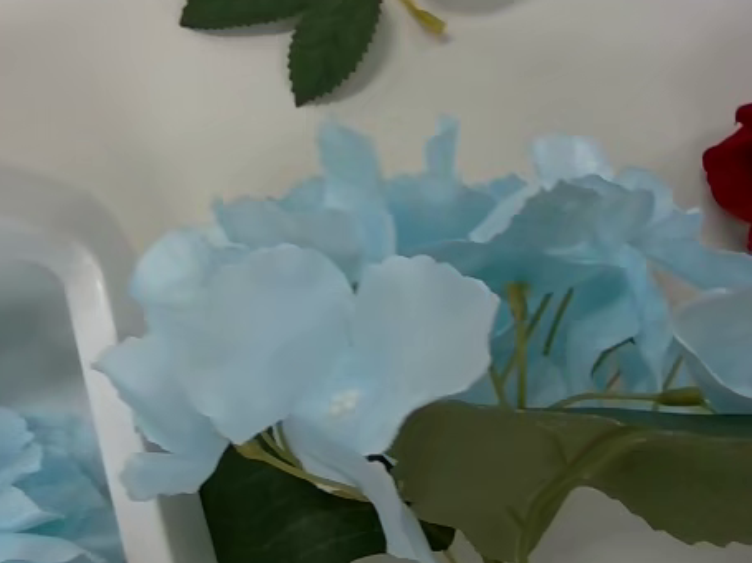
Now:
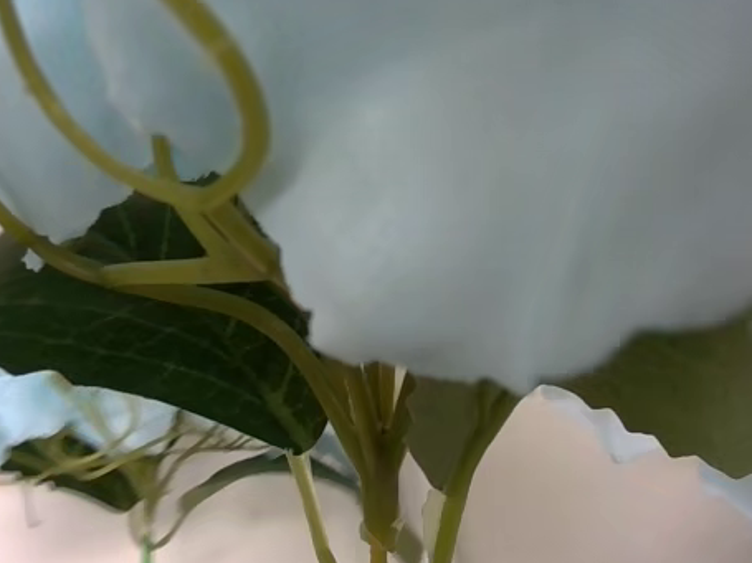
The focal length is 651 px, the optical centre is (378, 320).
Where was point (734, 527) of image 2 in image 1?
out of view
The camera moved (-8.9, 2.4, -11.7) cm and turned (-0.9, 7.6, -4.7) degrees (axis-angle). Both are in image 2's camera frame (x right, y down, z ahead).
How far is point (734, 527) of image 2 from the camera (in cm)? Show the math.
Match in image 1: out of view, so can't triangulate
Depth ≈ 31.7 cm
